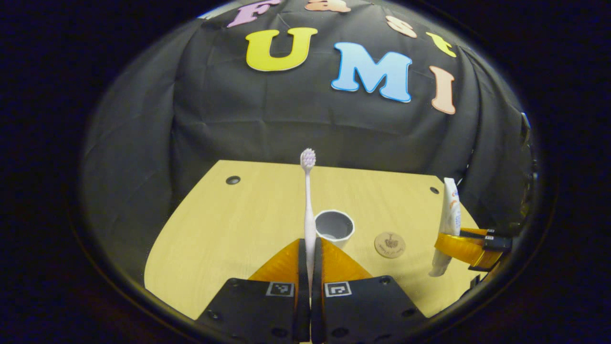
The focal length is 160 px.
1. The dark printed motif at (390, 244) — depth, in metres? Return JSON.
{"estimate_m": 0.340}
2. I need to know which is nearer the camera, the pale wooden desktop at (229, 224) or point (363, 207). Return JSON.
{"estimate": "pale wooden desktop at (229, 224)"}
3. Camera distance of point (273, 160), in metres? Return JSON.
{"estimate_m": 0.757}
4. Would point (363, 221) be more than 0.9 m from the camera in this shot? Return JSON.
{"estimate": false}
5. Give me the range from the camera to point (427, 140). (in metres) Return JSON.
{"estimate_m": 0.577}
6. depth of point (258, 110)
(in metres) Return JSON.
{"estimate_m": 0.614}
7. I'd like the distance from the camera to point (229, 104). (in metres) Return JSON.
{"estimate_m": 0.595}
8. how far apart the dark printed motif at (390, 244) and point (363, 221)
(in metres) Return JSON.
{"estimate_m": 0.120}
